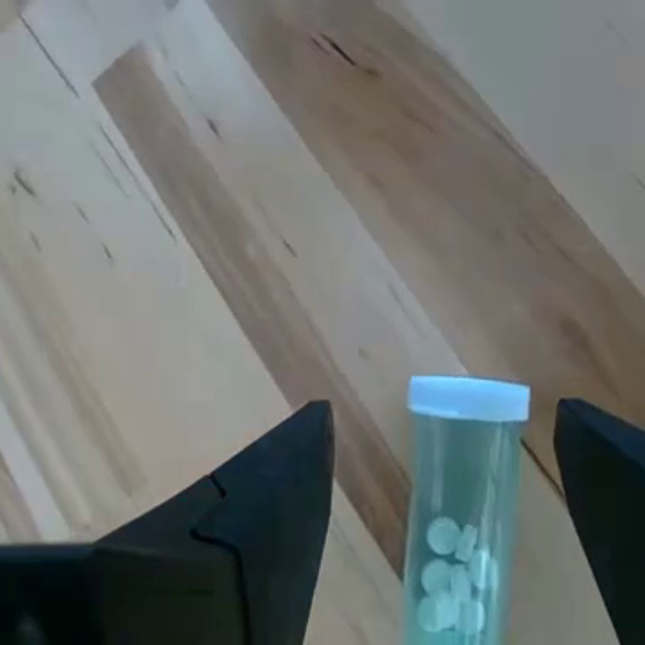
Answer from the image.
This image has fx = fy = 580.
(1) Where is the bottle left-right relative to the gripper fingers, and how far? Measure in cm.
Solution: Right by 0.5 cm
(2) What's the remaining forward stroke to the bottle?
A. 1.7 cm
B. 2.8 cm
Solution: A.
